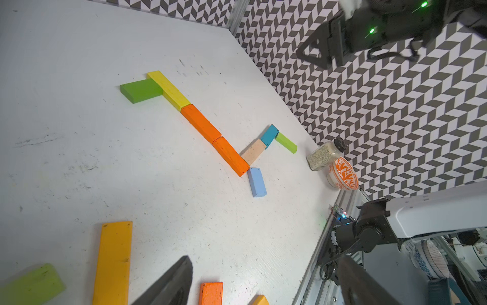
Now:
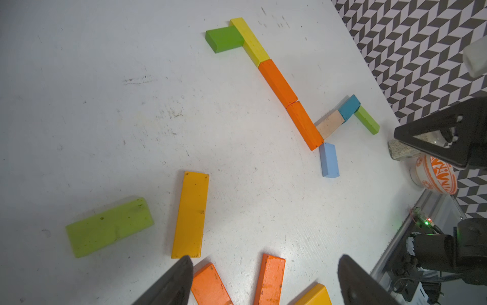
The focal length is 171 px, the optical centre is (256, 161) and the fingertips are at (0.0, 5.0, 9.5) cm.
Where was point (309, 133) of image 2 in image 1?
[236, 162]
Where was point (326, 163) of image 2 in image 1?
[253, 185]
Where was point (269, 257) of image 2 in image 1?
[205, 285]
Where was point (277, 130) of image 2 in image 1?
[205, 164]
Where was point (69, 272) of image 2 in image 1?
out of view
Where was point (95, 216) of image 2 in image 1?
out of view
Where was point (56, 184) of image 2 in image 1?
out of view
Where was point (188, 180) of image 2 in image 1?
[108, 231]
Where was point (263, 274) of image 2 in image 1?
[201, 303]
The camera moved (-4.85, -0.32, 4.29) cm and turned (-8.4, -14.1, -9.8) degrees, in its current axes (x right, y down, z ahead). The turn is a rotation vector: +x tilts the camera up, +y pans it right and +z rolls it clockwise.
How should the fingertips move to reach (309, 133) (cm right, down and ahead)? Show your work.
Match in image 1: (236, 162)
Lens distortion: small
With the camera's turn undone = (236, 162) rotated by (8.4, 14.1, 9.8) degrees = (280, 137)
Parallax in x = 280 − 309 = -29 px
Pixels from centre = 280 − 256 = 24 px
Depth = (focal length × move right − pixels from centre × move ahead) / parallax = (171 × (-4.85) − 24 × 4.29) / (-29) = (-829.35 − 102.96) / (-29) = -932.31 / (-29) = 32.1 cm
Right of the camera ≈ 10.1 cm
Down from the camera ≈ -5.0 cm
Offset = (right, down, depth) − fingertips = (10.1, -5.0, 32.1) − (0.0, 5.0, 9.5) = (10.1, -10.0, 22.6) cm
Would the fingertips close on that exact spot? no
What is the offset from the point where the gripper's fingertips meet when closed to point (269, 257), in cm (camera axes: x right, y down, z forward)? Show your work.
Match in image 1: (205, 285)
Lens distortion: small
With the camera's turn undone = (205, 285) rotated by (8.4, 14.1, 9.8) degrees = (235, 240)
Parallax in x = 235 − 269 = -34 px
Pixels from centre = 235 − 256 = -21 px
Depth = (focal length × move right − pixels from centre × move ahead) / parallax = (171 × (-4.85) − (-21) × 4.29) / (-34) = (-829.35 − (-90.09)) / (-34) = -739.26 / (-34) = 21.7 cm
Right of the camera ≈ 1.6 cm
Down from the camera ≈ 11.4 cm
Offset = (right, down, depth) − fingertips = (1.6, 11.4, 21.7) − (0.0, 5.0, 9.5) = (1.6, 6.4, 12.2) cm
Would the fingertips close on that exact spot? no
